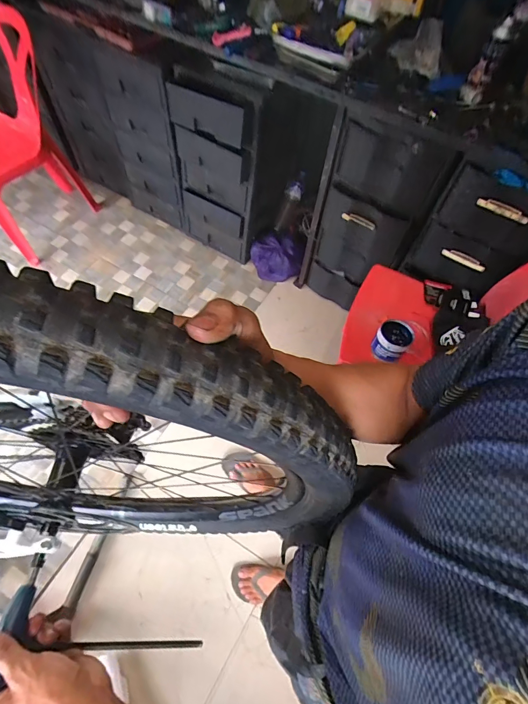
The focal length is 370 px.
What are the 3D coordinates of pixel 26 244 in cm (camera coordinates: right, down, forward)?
(-103.3, -46.6, 162.8)

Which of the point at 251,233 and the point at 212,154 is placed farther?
the point at 251,233

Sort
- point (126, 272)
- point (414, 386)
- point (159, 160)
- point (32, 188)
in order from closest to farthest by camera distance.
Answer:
1. point (414, 386)
2. point (159, 160)
3. point (126, 272)
4. point (32, 188)

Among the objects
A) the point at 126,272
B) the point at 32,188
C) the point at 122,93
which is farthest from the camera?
the point at 32,188

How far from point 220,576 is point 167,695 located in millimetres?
314

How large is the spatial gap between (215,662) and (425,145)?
1589mm

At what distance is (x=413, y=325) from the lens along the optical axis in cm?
120.4

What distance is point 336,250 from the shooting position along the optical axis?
57.64 inches

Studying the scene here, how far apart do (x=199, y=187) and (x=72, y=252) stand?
710 mm

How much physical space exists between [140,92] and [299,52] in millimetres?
661

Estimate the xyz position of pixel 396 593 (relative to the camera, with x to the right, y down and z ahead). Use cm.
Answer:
(9.9, 18.1, 28.1)

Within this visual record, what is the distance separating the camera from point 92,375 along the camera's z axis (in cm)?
19.4

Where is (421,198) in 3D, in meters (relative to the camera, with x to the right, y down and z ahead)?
(0.481, -0.469, 1.145)

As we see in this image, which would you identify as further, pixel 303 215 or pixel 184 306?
pixel 303 215

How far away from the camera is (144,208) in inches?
75.81

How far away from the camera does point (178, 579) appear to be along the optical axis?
3.978ft

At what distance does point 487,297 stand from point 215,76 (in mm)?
1163

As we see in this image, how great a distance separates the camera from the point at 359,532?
383mm

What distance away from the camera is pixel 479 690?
0.178 m

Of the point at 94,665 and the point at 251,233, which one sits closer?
the point at 94,665

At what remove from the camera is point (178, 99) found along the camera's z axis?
129.2 cm

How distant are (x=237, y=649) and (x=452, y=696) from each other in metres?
1.197

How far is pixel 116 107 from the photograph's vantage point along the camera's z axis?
1507 mm
